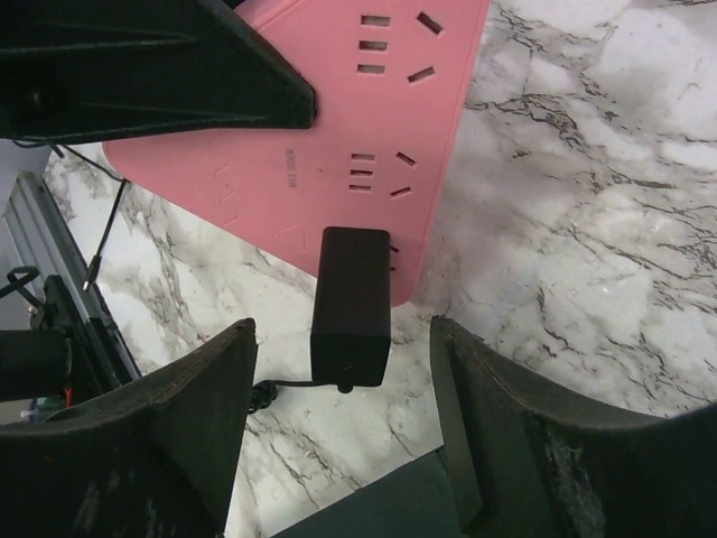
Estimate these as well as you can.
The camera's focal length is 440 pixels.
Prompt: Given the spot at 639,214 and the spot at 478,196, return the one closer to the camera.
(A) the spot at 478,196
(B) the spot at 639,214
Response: (B)

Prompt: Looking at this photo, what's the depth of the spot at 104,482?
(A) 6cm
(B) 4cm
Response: (A)

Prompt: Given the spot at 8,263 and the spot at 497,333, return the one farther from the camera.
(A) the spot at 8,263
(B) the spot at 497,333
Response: (A)

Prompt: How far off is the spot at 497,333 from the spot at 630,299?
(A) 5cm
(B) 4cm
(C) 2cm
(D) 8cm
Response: (A)

